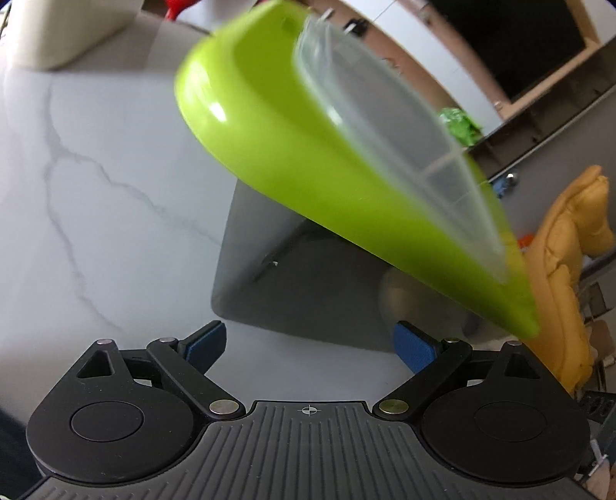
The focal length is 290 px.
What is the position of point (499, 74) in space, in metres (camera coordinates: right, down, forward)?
(1.485, -1.375, 1.439)

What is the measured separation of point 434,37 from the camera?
1300mm

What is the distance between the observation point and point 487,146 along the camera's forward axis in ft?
6.75

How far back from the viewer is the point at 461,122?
71.60 inches

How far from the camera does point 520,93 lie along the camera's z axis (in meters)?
1.50

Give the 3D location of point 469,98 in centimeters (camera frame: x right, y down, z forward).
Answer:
(125.4, -118.2, 163.5)

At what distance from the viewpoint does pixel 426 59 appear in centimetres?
145.9

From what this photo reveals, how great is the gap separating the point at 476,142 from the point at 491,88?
0.49 m

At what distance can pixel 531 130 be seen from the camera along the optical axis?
174.2 cm

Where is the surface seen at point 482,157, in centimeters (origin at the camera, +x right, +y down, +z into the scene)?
(169.1, -93.8, 219.5)

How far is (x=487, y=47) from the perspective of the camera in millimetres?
1298

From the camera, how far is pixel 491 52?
131.7 centimetres

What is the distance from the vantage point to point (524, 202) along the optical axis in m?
2.43
